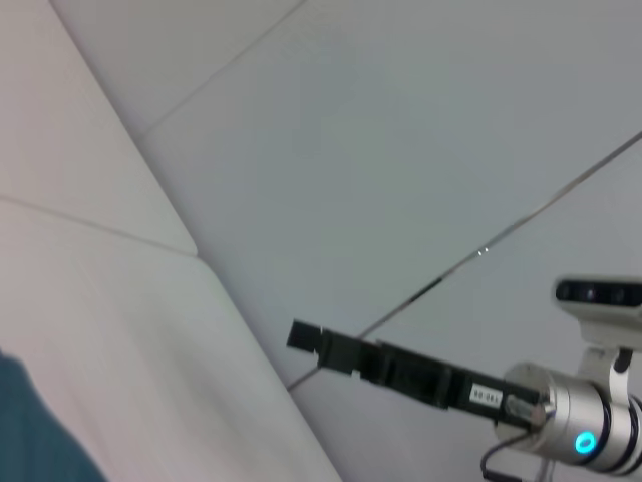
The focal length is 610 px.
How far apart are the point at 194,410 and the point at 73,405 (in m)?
0.133

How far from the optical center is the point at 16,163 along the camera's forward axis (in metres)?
0.485

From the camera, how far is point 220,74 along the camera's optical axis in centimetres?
78.3

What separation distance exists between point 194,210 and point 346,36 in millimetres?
282

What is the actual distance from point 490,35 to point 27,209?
51.2cm

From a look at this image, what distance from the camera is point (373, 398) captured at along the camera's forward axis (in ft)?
2.218

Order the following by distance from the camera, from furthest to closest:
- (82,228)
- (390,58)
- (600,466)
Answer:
1. (390,58)
2. (82,228)
3. (600,466)

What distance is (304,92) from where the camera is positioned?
29.29 inches

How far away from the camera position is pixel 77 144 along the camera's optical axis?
24.45 inches

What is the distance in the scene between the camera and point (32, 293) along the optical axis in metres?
0.390

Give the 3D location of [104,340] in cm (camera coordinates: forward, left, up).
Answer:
(42.7, 14.5, -6.7)

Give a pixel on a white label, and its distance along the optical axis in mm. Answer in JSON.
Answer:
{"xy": [484, 397], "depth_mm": 382}

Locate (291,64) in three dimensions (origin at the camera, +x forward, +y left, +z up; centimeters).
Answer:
(75.4, 2.8, 22.2)

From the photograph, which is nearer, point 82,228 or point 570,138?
point 82,228

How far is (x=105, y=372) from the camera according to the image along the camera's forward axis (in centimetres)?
40.3

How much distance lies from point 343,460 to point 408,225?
0.883ft

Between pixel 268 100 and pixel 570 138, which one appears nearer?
pixel 570 138

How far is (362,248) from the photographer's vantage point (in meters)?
0.699
